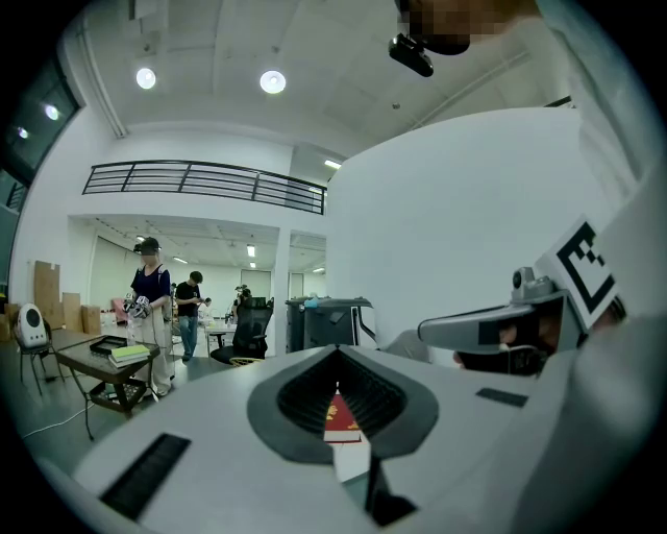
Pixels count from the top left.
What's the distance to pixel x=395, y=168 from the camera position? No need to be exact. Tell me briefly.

From the lens, pixel x=395, y=168 is about 1.7 meters away.

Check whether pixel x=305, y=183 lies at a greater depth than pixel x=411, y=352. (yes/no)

yes

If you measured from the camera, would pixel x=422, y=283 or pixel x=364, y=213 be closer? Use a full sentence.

Comparing pixel x=422, y=283 and pixel x=364, y=213, the smaller distance from the camera belongs to pixel x=422, y=283.

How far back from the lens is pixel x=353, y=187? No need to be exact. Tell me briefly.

The scene depth at pixel x=353, y=187 is 2.5 meters.

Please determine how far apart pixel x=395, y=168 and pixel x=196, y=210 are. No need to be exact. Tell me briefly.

Pixel x=395, y=168 and pixel x=196, y=210 sit about 3.2 meters from each other.

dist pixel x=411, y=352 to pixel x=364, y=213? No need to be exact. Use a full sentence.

The vector from pixel x=411, y=352 to pixel x=364, y=213 has a length of 1.8 meters.

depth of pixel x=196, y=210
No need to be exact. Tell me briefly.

The distance between the lens and pixel x=196, y=210 is 2.2 meters.

